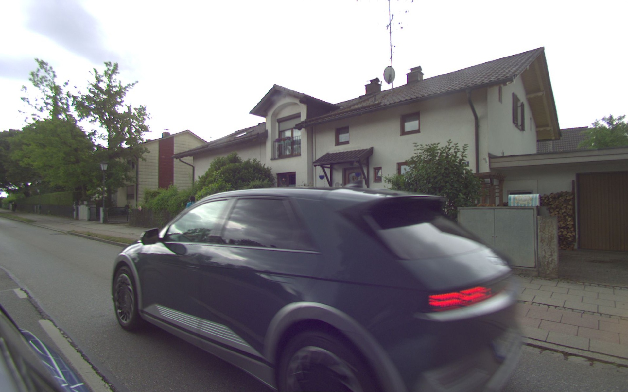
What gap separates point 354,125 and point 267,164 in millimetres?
5445

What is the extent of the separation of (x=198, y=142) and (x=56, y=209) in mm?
15197

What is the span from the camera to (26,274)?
22.4 feet

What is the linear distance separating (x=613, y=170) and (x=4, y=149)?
69.1 metres

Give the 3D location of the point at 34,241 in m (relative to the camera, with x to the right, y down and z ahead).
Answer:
(-10.97, 1.81, 13.04)

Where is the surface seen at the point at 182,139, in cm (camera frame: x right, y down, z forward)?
(-1311, -559, 3367)

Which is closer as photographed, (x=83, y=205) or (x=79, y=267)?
(x=79, y=267)

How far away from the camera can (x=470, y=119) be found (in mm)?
10744

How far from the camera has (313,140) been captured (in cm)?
1543

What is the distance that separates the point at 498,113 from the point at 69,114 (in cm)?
2825

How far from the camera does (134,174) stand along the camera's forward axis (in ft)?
102

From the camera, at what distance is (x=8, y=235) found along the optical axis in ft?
50.6

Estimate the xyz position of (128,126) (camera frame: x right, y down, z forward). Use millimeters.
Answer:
(-15793, -5815, 28546)

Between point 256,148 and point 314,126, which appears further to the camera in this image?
point 256,148

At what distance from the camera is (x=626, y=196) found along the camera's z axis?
9268 mm

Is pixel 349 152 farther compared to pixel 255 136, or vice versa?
pixel 255 136

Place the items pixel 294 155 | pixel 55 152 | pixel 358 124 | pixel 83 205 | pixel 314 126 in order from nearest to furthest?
pixel 358 124 → pixel 314 126 → pixel 294 155 → pixel 55 152 → pixel 83 205

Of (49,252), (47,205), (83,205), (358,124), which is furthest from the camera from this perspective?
(47,205)

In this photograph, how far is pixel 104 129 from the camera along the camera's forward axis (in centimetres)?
3072

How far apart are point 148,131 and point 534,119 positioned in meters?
29.5

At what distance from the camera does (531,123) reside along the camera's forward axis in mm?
16053

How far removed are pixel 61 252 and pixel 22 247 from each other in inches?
106

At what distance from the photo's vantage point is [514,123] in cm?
1314
